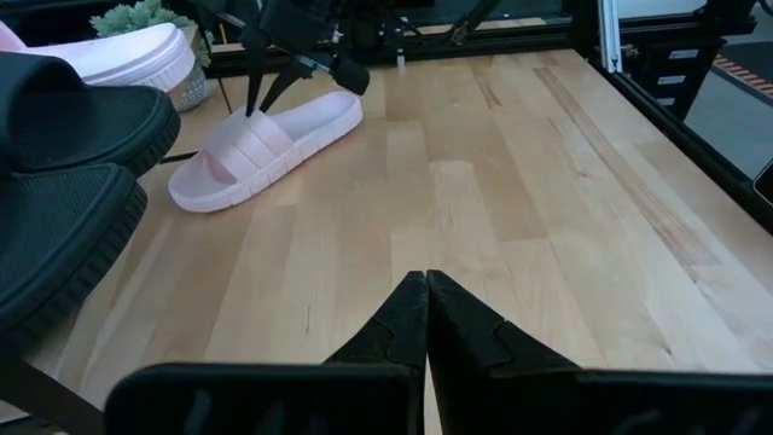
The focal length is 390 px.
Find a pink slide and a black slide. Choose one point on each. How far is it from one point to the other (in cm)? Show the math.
Pink slide: at (259, 145), depth ≈ 40.9 cm
Black slide: at (74, 125), depth ≈ 19.1 cm
Difference in the image plane ≈ 3.7 cm
Depth difference = 40.9 − 19.1 = 21.8 cm
Distance = √(difference in the image plane² + depth difference²) = √(3.7² + 21.8²) = 22.1 cm
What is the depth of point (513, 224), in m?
0.362
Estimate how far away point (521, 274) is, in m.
0.319
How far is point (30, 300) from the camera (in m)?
0.112
